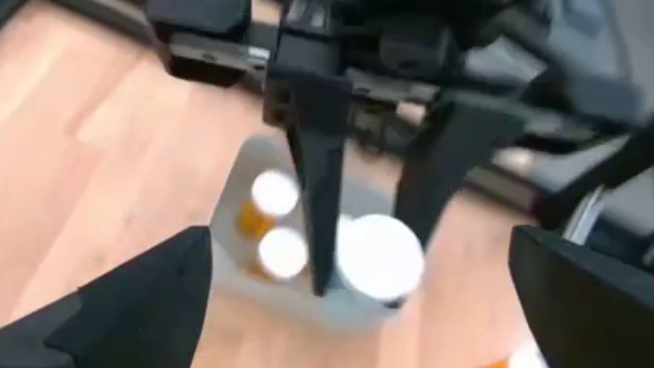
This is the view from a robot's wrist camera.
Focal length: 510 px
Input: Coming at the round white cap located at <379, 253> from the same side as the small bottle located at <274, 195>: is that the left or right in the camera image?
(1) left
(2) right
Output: 1
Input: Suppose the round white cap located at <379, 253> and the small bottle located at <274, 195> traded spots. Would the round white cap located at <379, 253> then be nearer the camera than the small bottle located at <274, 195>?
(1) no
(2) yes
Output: 1
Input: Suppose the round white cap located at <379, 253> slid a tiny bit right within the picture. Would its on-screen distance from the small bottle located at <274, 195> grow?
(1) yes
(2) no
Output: 1
